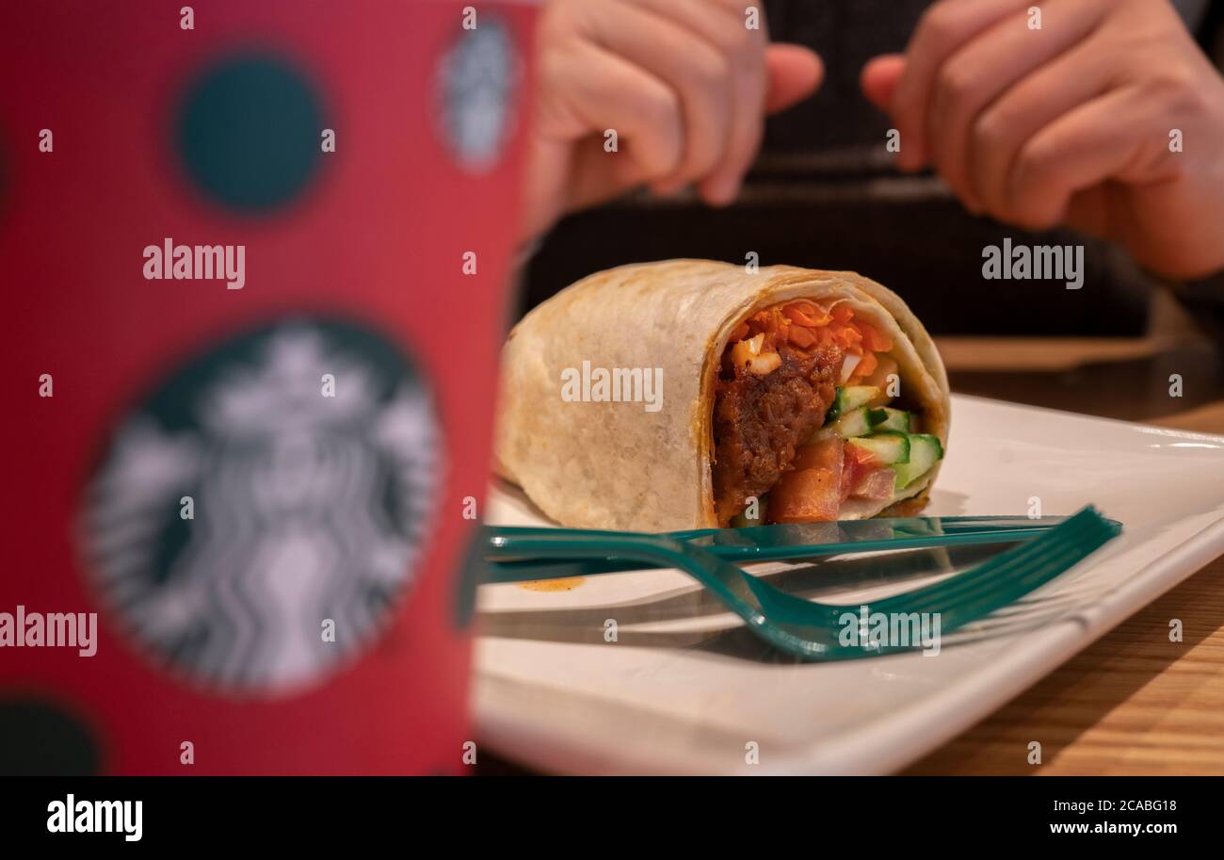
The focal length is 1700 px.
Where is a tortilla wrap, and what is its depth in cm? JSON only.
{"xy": [686, 355], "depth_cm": 36.4}
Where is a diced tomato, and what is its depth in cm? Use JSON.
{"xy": [811, 485], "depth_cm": 37.2}
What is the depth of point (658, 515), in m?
0.370
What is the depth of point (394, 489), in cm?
18.6
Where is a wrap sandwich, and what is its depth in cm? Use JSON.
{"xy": [720, 399], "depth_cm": 37.2}
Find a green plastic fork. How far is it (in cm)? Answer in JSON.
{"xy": [829, 619], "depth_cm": 28.5}
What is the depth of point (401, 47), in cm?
18.2
